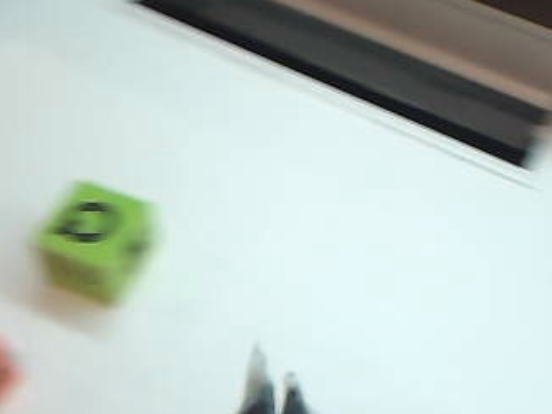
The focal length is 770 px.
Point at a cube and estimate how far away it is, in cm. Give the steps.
Position in the image: (94, 244)
Opposite edges: (75, 290), (114, 192)
Size in pixels = √((114 - 75)² + (290 - 192)²) = 105 px
True size ≈ 6.5 cm
Distance from the camera = focal length · true size / size in pixels = 770 · 6.5 / 105 = 47.7 cm
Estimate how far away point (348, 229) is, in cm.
54.5
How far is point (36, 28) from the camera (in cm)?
65.2
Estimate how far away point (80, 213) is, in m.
0.478
